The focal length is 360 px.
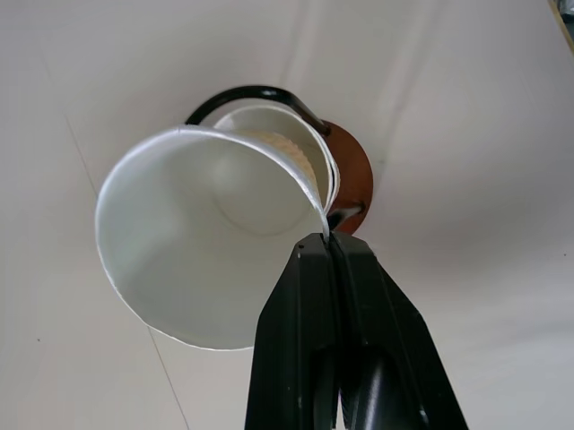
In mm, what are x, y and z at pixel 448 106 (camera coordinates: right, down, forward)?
(120, -82, 262)

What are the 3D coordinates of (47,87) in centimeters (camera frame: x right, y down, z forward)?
(-24.7, -13.4, 36.2)

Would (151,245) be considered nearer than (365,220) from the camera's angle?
Yes

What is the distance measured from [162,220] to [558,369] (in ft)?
0.972

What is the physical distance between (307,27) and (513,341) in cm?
29.1

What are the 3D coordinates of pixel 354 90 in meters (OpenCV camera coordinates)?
(0.053, -0.099, 0.278)

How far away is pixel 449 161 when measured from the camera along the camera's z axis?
26.5 cm

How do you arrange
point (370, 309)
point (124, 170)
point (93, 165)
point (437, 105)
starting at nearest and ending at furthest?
point (370, 309) → point (124, 170) → point (437, 105) → point (93, 165)

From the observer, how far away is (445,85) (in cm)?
26.1

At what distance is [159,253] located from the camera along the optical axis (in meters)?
0.132

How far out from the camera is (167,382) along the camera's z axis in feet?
1.181

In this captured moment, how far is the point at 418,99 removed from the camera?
267 millimetres

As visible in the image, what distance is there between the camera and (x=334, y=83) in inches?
11.08

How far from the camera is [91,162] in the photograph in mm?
356

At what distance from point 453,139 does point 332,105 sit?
0.095 m

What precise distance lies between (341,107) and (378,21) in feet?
0.228

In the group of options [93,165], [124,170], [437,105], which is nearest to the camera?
[124,170]

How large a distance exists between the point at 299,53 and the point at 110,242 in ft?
0.764

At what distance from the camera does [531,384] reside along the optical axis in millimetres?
263

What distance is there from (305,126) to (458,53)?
13.2 centimetres

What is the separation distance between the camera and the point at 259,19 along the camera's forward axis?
292 millimetres

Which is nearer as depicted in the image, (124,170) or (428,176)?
(124,170)

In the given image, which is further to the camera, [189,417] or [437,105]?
[189,417]
